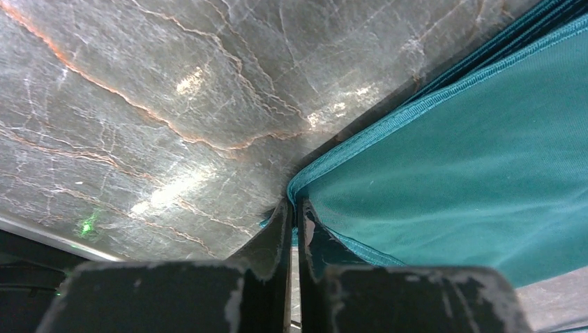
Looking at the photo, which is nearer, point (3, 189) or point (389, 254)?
point (3, 189)

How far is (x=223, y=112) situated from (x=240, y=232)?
84 millimetres

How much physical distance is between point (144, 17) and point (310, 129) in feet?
0.215

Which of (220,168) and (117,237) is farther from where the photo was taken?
(117,237)

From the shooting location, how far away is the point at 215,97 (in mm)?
103

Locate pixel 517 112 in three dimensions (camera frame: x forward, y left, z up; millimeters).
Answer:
(121, -92, 22)

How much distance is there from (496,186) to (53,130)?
20.4 centimetres

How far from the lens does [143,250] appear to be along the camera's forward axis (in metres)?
0.174

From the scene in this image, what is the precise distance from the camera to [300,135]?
0.121 m

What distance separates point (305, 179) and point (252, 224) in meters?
0.046

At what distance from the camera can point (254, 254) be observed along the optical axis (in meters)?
0.082

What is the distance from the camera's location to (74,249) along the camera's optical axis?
0.165m

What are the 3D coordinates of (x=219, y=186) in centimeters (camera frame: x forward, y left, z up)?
(13.9, 3.4, -0.9)

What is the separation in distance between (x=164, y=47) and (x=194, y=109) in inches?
0.91

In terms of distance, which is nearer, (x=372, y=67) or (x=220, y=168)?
(x=372, y=67)

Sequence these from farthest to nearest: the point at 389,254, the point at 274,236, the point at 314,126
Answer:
the point at 389,254, the point at 314,126, the point at 274,236

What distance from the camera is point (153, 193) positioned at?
0.138 meters

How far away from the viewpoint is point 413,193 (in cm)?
15.6

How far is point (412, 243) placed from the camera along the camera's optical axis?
0.205 metres

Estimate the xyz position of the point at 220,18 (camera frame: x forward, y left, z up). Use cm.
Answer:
(8.5, 2.1, 4.1)

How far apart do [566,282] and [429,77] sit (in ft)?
1.219

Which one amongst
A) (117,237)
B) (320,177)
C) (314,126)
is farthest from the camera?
(117,237)

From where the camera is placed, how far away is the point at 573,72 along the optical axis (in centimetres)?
10.9
